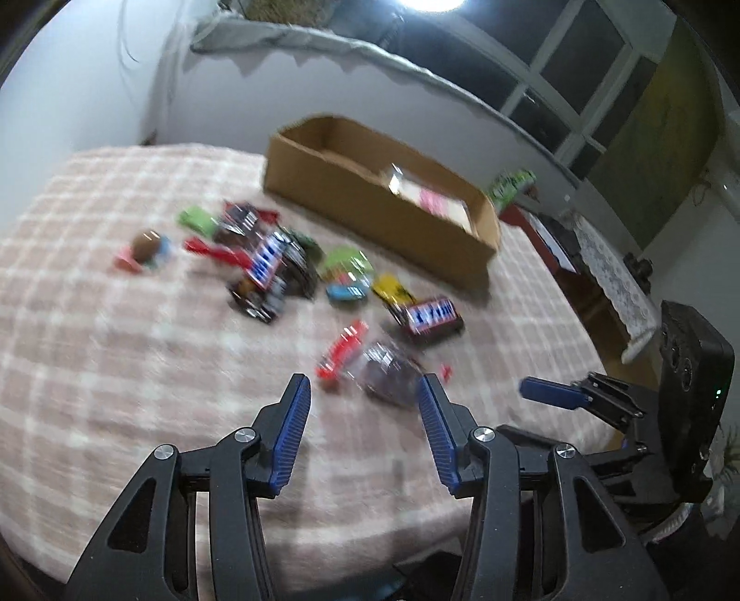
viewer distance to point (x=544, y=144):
1.536 m.
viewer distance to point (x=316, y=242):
0.255 m.
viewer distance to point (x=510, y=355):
0.262 m.
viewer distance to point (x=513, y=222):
0.850 m.
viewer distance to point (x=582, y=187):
0.903 m.
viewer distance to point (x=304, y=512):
0.120 m.
